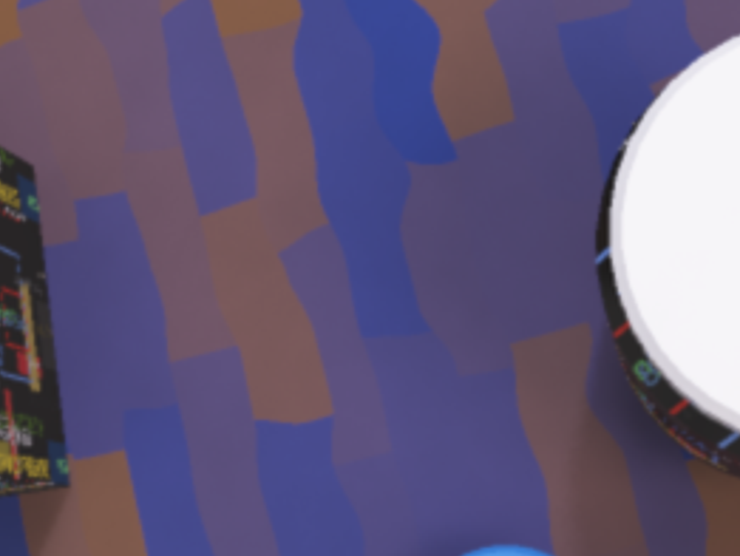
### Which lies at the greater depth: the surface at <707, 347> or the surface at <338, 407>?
surface at <338, 407>

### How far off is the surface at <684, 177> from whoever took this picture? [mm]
331

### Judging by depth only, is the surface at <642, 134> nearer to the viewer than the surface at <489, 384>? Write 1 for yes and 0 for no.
1

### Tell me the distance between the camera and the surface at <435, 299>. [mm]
447

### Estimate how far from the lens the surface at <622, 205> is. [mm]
332

